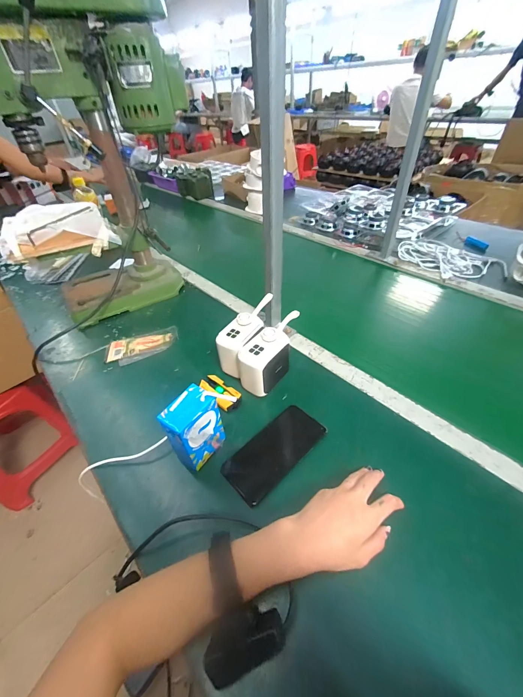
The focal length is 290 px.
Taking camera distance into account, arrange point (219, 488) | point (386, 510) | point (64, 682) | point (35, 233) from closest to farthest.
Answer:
1. point (64, 682)
2. point (386, 510)
3. point (219, 488)
4. point (35, 233)

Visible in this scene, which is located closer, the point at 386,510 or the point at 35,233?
the point at 386,510

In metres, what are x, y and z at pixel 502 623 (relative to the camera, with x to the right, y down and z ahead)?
(0.235, 0.268, 0.279)

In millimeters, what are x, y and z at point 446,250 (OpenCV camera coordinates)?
(533, -282, 823)

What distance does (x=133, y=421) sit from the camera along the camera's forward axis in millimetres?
505

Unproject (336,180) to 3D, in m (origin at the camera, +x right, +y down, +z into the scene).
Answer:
(0.660, -1.473, 2.505)

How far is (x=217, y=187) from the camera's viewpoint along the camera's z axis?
5.413 ft

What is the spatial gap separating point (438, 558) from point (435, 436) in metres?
0.159

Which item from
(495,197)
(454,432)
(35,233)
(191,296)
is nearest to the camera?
(454,432)

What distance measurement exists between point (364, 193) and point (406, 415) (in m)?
1.051

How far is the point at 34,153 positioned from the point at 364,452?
2.555ft

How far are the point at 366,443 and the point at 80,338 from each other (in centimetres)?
64.3

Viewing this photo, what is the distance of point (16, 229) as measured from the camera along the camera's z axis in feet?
1.912

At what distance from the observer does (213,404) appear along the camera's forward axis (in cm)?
37.4

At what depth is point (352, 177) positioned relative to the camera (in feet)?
7.846

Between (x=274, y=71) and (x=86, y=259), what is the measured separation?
2.709 ft

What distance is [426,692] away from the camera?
0.264m

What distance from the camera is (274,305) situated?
0.584 m

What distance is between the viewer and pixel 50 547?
102.7 centimetres

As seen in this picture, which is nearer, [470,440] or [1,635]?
[470,440]

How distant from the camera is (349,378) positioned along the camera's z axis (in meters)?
0.515

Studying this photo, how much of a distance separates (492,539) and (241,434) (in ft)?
1.079

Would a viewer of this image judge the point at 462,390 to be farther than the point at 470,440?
Yes
